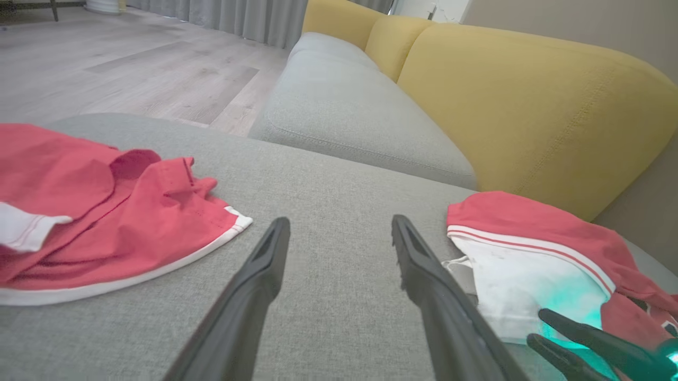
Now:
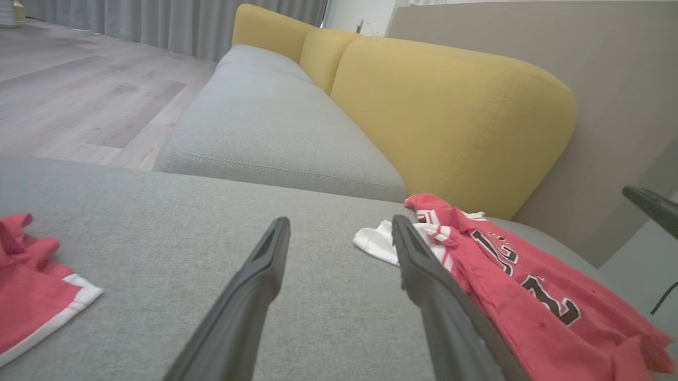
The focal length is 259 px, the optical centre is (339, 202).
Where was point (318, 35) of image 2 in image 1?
[388, 23]
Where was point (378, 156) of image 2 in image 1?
[450, 144]
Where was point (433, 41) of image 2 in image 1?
[515, 29]
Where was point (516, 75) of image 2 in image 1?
[615, 67]
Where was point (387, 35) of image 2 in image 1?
[463, 22]
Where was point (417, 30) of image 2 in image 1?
[497, 17]
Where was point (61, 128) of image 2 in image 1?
[159, 104]
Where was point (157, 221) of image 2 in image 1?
[277, 177]
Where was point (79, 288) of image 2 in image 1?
[236, 216]
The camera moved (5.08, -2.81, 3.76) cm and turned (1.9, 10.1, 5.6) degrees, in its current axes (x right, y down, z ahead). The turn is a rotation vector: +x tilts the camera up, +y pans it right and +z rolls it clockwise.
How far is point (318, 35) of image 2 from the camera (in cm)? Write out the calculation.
Match in image 1: (388, 23)
Lens distortion: small
Corrected for the turn = (388, 23) rotated by (-1.9, -10.1, -5.6) degrees = (325, 36)
Parallax in x = 325 - 318 = 7 px, too small to triangulate
Depth ≈ 188.4 cm
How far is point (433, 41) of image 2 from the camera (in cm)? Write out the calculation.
Match in image 1: (515, 29)
Lens distortion: too large to triangulate
Depth ≈ 120.0 cm
